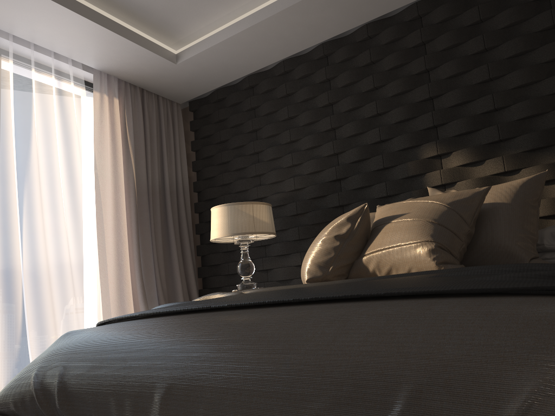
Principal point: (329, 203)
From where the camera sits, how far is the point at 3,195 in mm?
3040

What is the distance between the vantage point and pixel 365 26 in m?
3.52

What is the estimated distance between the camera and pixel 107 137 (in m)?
3.79

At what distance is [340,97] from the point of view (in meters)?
3.61

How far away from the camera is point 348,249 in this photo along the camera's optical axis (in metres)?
2.22

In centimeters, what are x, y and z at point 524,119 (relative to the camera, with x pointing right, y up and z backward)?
(117, 50, -285)

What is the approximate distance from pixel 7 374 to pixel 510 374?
3.23m

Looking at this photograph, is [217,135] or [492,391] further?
[217,135]

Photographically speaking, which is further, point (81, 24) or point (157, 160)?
point (157, 160)

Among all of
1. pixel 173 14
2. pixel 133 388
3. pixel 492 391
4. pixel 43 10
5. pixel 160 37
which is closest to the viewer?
pixel 492 391

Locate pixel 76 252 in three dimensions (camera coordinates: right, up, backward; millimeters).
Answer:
(-1845, -360, -3473)

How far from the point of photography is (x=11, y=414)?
1547 mm

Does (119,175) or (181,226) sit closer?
(119,175)

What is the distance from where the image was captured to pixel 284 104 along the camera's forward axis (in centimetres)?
395

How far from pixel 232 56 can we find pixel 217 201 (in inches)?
50.4

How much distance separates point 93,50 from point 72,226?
4.30 ft

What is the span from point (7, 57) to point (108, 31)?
66 cm

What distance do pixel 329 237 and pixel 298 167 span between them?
5.44 feet

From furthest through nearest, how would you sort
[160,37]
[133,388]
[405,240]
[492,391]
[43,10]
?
[160,37]
[43,10]
[405,240]
[133,388]
[492,391]

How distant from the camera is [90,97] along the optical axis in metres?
4.21

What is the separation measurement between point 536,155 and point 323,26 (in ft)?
5.80

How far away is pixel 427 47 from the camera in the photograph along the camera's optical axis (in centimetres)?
327

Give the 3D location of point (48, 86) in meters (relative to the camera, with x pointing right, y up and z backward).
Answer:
(-2.02, 0.84, -3.43)
